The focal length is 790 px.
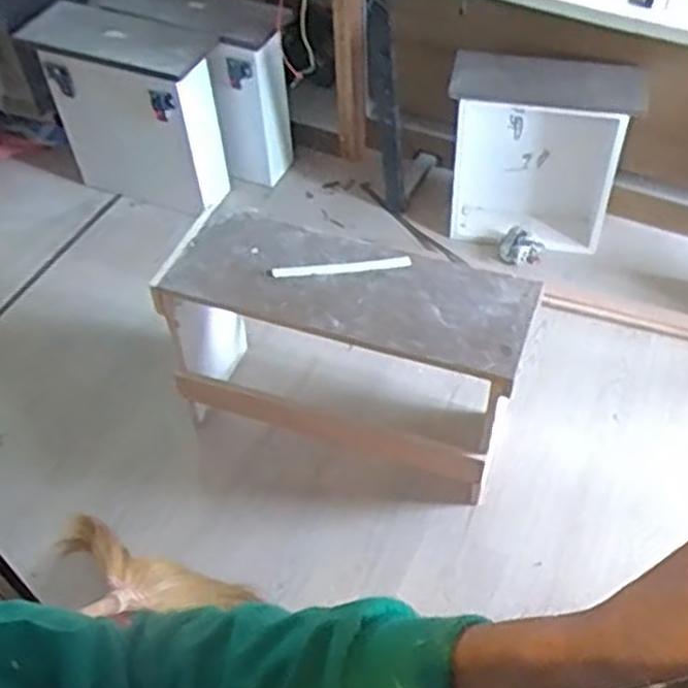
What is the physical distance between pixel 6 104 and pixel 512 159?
4.738ft

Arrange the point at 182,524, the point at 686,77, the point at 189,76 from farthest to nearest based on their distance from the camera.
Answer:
the point at 189,76 > the point at 686,77 > the point at 182,524

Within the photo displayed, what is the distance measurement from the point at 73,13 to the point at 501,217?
130.7 cm

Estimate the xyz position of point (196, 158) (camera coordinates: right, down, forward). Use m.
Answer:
(-0.436, -0.551, 2.475)

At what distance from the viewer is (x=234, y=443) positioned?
185.0 centimetres

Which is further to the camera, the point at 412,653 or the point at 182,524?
the point at 182,524

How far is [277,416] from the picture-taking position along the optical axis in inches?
72.75

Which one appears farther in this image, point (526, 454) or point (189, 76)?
point (189, 76)

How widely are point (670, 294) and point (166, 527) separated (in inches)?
59.79

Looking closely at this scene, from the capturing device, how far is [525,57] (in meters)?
2.043

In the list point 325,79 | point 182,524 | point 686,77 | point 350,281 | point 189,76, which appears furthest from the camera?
point 325,79

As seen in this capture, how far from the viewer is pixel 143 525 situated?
1733mm

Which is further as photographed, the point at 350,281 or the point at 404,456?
the point at 404,456

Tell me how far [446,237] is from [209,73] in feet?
2.690

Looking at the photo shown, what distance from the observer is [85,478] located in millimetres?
1887

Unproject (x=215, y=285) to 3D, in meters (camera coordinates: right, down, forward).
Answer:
(-0.246, -0.111, 1.577)

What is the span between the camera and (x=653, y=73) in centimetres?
197.3

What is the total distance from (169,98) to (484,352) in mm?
1255

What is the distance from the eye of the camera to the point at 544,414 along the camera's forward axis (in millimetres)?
1881

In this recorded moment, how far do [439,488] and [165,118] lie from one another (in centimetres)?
130.8

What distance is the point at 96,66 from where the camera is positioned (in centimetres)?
213.1

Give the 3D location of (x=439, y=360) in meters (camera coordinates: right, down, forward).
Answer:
(0.181, 0.032, 1.480)

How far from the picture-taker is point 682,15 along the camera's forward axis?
161.9 cm
